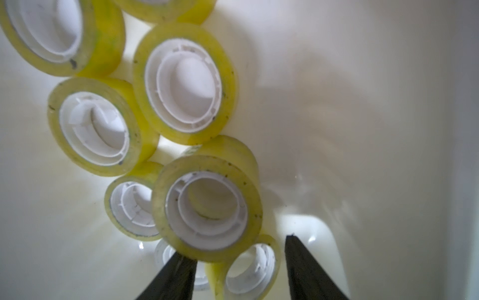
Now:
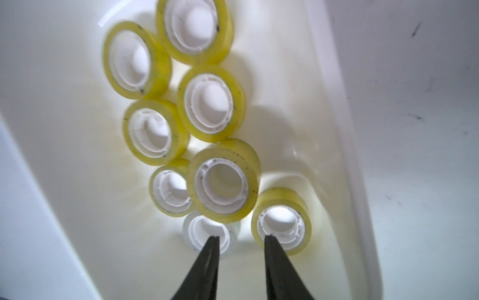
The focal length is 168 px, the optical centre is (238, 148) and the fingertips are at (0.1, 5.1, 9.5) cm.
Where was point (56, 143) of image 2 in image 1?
out of view
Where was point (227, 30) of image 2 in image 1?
out of view
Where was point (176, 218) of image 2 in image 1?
[148, 242]
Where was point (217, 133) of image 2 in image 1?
[198, 131]
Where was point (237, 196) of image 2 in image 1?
[231, 220]
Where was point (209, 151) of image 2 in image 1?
[186, 161]
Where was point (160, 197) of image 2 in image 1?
[123, 216]
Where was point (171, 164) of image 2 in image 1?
[133, 173]
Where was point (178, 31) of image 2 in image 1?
out of view
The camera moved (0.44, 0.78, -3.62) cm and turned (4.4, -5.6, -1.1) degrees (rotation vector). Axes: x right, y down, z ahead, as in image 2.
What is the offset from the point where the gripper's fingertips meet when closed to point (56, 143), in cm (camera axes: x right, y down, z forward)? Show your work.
Same point in image 1: out of view, so can't triangulate
Depth by eye ≈ 11.1 cm
Right of the camera = (x - centre x) · depth / focal length = (56 - 238) · 11.1 / 168 = -12.0 cm
Down from the camera = (y - centre y) · depth / focal length = (143 - 148) · 11.1 / 168 = -0.3 cm
From the fingertips = (right, down, depth) - fingertips = (-12.0, -0.3, 11.1) - (0.1, 5.1, 9.5) = (-12.1, -5.4, 1.6) cm
Is that point where the fingertips would close? no
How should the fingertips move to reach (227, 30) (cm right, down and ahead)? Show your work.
Same point in image 1: out of view, so can't triangulate
Depth by eye ≈ 10.5 cm
Right of the camera ≈ -0.7 cm
Down from the camera ≈ -6.9 cm
From the fingertips = (right, down, depth) - fingertips = (-0.7, -6.9, 10.5) - (0.1, 5.1, 9.5) = (-0.8, -12.0, 1.0) cm
Is that point where the fingertips would close? no
